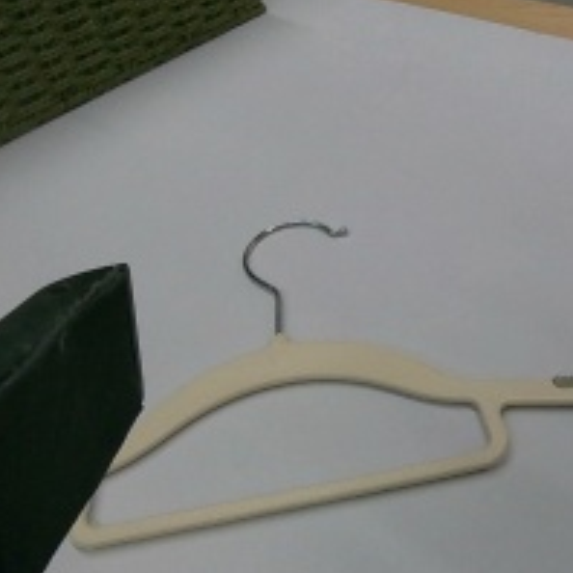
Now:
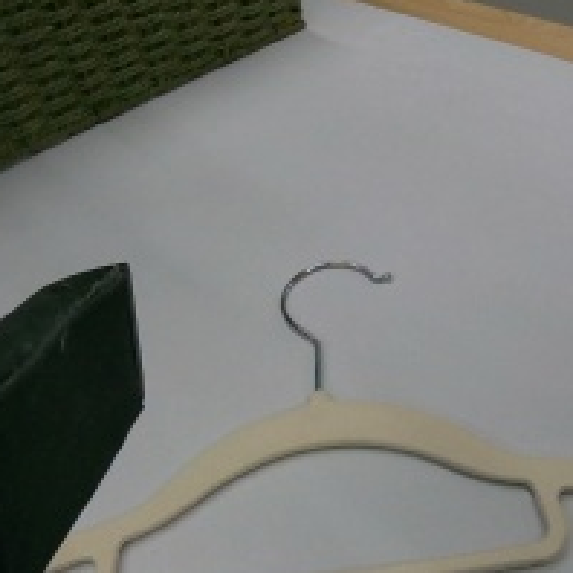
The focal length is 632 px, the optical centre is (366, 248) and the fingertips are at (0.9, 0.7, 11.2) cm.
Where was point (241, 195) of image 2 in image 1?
[207, 167]
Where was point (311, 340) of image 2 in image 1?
[272, 290]
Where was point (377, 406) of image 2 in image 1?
[334, 345]
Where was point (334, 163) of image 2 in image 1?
[295, 133]
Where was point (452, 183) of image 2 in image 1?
[408, 144]
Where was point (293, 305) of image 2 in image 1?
[255, 261]
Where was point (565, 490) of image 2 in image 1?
[507, 406]
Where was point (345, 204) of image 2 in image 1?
[305, 168]
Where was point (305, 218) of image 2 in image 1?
[267, 184]
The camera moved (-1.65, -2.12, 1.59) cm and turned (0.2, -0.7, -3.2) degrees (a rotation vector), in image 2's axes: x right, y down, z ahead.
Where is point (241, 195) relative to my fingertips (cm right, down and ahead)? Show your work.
Same point in image 1: (207, 167)
Lens distortion: small
Without the rotation = (207, 167) rotated by (-0.2, 0.7, 3.2) degrees = (220, 161)
Parallax in y = 161 − 195 = -34 px
Pixels from centre = 161 − 248 = -87 px
Depth = (focal length × move down − pixels from centre × move ahead) / parallax = (632 × (-2.12) − (-87) × 1.59) / (-34) = (-1339.84 − (-138.33)) / (-34) = -1201.51 / (-34) = 35.3 cm
Right of the camera = (x − centre x) × depth / focal length = (241 − 366) × 35.3 / 632 = -7.0 cm
Down from the camera = (y − centre y) × depth / focal length = (195 − 248) × 35.3 / 632 = -3.0 cm
From the fingertips = (right, down, depth) − fingertips = (-7.0, -3.0, 35.3) − (0.9, 0.7, 11.2) = (-7.9, -3.7, 24.1) cm
Would the fingertips close on that exact spot? no
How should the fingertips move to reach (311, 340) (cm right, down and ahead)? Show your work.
Same point in image 1: (272, 290)
Lens distortion: small
Without the rotation = (272, 290) rotated by (-0.2, 0.7, 3.2) degrees = (278, 287)
Parallax in y = 287 − 340 = -53 px
Pixels from centre = 287 − 248 = 39 px
Depth = (focal length × move down − pixels from centre × move ahead) / parallax = (632 × (-2.12) − 39 × 1.59) / (-53) = (-1339.84 − 62.01) / (-53) = -1401.85 / (-53) = 26.4 cm
Right of the camera = (x − centre x) × depth / focal length = (311 − 366) × 26.4 / 632 = -2.3 cm
Down from the camera = (y − centre y) × depth / focal length = (340 − 248) × 26.4 / 632 = 3.8 cm
From the fingertips = (right, down, depth) − fingertips = (-2.3, 3.8, 26.4) − (0.9, 0.7, 11.2) = (-3.2, 3.1, 15.2) cm
Would the fingertips close on that exact spot? no
